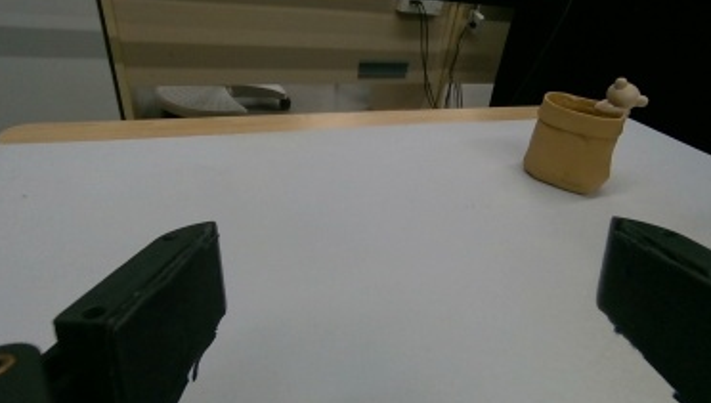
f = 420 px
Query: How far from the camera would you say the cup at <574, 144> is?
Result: 37.8 centimetres
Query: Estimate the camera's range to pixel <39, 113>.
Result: 126.0 centimetres
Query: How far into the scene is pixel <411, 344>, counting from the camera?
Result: 22.5 centimetres
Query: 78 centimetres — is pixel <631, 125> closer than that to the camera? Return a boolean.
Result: True
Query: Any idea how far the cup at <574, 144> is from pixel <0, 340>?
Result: 43.0 centimetres
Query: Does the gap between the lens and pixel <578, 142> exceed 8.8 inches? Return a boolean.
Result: True
